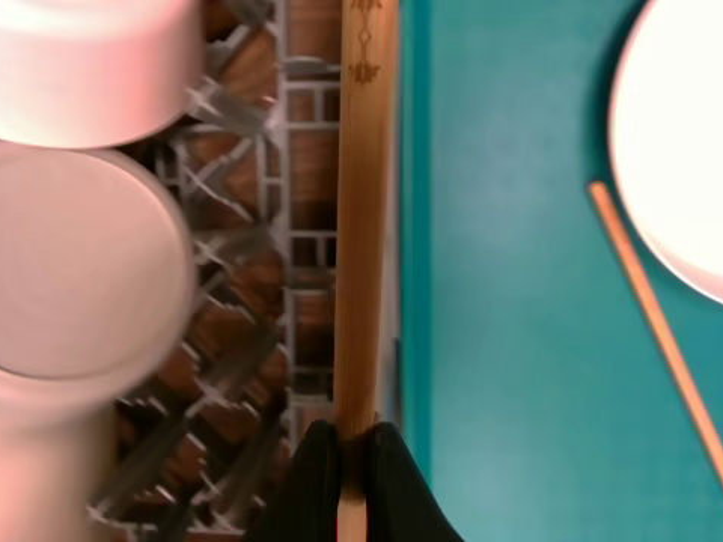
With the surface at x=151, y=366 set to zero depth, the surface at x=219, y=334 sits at 8.3 cm.
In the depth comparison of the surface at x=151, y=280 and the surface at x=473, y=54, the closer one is the surface at x=151, y=280.
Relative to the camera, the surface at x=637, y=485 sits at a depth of 27.0 cm.
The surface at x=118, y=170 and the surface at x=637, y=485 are 30.3 cm apart.
